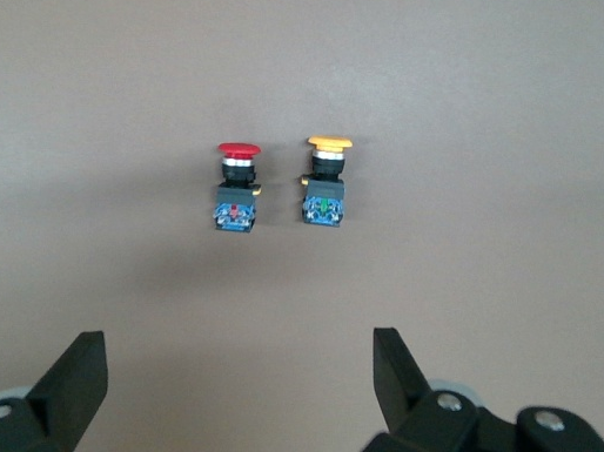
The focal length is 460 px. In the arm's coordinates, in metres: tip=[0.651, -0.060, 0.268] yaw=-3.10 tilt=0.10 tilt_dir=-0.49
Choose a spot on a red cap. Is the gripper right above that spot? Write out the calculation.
Red cap: at (241, 152)
Where the gripper would land: (279, 216)
Offset right in the image ≈ -0.030 m
Offset up in the image ≈ 0.061 m
Image right, in the arm's axes = (cos(yaw), sin(yaw)) = (cos(-3.10), sin(-3.10)) = (-0.999, -0.042)
Image up, in the arm's axes = (-sin(yaw), cos(yaw)) = (0.042, -0.999)
Move = offset right * image right + offset up * image up = -0.030 * (-0.999, -0.042) + 0.061 * (0.042, -0.999) = (0.033, -0.060) m
Goal = tip + move = (0.651, -0.060) + (0.033, -0.060) = (0.684, -0.120) m
Length of the move = sqrt(0.033^2 + (-0.060)^2) = 0.068 m
Lined up (within 0.02 m)? 0.068 >= 0.02, so no
